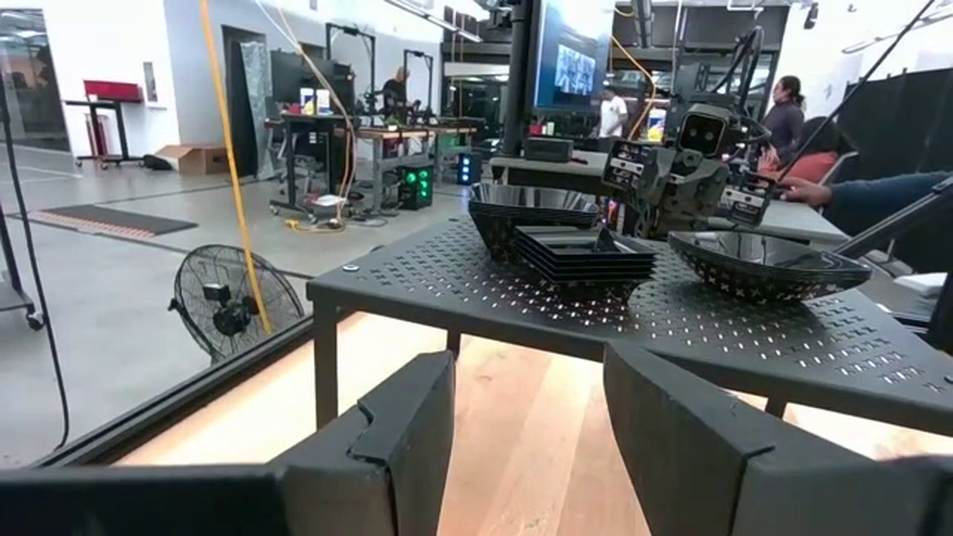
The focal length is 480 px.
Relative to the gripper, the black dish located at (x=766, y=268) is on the right.
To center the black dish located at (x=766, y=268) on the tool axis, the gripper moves 6.0 inches to the right and 1.4 inches down.
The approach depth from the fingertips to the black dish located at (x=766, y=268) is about 6.4 inches.
